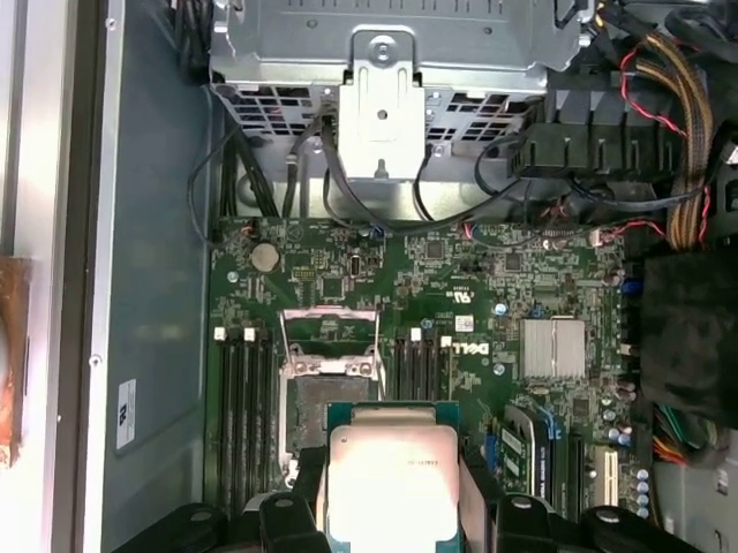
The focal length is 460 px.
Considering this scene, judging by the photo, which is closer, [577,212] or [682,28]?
[682,28]

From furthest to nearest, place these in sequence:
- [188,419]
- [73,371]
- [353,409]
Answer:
1. [188,419]
2. [73,371]
3. [353,409]

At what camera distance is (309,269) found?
0.33 meters

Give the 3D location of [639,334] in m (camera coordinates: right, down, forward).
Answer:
(0.188, 0.037, 0.312)

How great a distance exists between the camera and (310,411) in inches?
12.83

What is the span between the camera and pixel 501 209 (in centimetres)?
35.2

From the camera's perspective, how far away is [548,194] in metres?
0.34

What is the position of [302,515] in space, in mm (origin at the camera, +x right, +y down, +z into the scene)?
(-14, 51, 98)

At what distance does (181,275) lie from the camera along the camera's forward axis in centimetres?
28.4

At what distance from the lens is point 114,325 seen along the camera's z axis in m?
0.19

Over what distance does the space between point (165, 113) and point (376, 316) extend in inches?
7.29

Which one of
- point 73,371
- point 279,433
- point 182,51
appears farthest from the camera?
point 279,433

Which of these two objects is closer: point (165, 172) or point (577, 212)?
point (165, 172)

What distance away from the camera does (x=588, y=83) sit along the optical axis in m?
0.26

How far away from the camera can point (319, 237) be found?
1.095ft

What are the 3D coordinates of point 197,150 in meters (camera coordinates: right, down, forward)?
(-0.113, -0.088, 0.305)

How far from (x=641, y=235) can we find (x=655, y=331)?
0.227ft

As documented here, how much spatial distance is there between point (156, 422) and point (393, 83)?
0.757ft

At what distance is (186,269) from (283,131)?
0.403 ft

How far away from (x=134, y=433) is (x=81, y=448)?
0.161 ft

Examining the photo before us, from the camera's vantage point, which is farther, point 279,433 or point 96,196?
point 279,433

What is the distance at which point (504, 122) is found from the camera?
309mm

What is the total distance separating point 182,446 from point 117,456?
86mm
